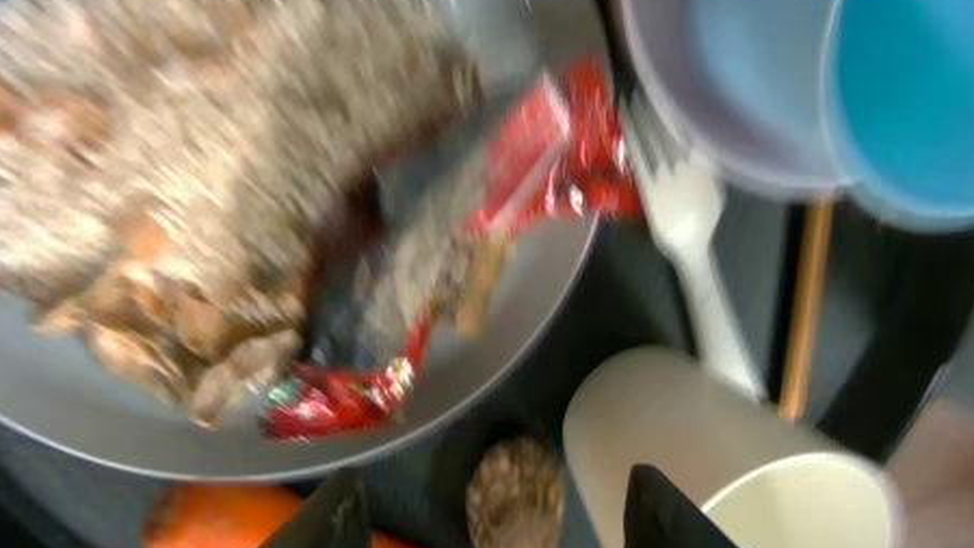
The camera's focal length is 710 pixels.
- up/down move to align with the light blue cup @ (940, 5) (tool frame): up by 0.052m
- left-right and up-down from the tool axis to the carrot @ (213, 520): left by 0.078m, down by 0.077m
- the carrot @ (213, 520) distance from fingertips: 0.129m
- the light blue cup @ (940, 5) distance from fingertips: 0.161m
